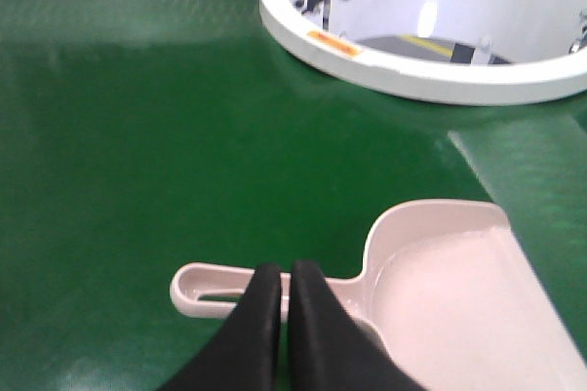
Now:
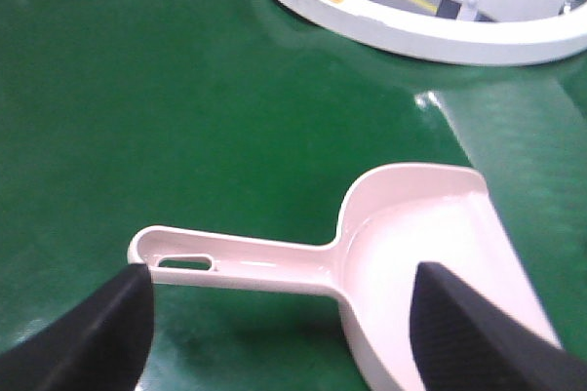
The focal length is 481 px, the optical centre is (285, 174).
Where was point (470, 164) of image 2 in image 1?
[490, 199]
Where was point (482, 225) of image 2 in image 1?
[506, 258]
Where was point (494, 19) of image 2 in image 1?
[509, 61]
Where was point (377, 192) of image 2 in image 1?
[400, 228]
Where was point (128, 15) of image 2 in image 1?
[161, 77]
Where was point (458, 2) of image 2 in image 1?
[472, 47]
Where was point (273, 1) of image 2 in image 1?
[292, 58]
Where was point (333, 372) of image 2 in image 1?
out of view
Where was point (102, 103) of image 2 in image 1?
[140, 157]
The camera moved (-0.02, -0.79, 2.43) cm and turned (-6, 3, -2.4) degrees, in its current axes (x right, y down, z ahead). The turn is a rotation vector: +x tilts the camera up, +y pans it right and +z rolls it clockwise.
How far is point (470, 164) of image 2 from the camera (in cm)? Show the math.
Match in image 1: (490, 199)
Lens distortion: small
Without the rotation = (490, 199) rotated by (6, -3, 2.4) degrees = (461, 156)
Parallax in x = 461 − 470 = -9 px, too small to triangulate
Depth by eye ≈ 46.2 cm
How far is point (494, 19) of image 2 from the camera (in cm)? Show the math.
Match in image 1: (509, 61)
Lens distortion: small
Without the rotation = (509, 61) rotated by (6, -3, 2.4) degrees = (491, 19)
Parallax in x = 491 − 494 = -3 px, too small to triangulate
Depth by eye ≈ 101.2 cm
